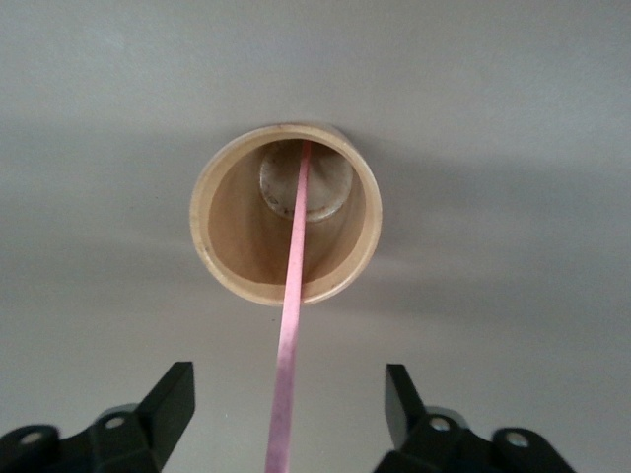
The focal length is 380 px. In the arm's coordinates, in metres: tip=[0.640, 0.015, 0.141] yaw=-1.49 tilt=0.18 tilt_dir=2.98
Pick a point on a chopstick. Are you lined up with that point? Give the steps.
Chopstick: at (294, 295)
Spot straight below the gripper: (292, 376)
Error right in the picture: about 0.001 m
Error up in the picture: about 0.032 m
Picture right, in the arm's axes = (cos(yaw), sin(yaw)) = (cos(-1.49), sin(-1.49)) = (0.081, -0.997)
Picture up, in the arm's axes = (-sin(yaw), cos(yaw)) = (0.997, 0.081)
Move = error right * picture right + error up * picture up = 0.001 * (0.081, -0.997) + 0.032 * (0.997, 0.081) = (0.032, 0.002) m
Target = tip + move = (0.640, 0.015) + (0.032, 0.002) = (0.672, 0.017) m
Distance to move = sqrt(0.032^2 + 0.002^2) = 0.032 m
Lined up (within 0.02 m)? 0.032 >= 0.02, so no
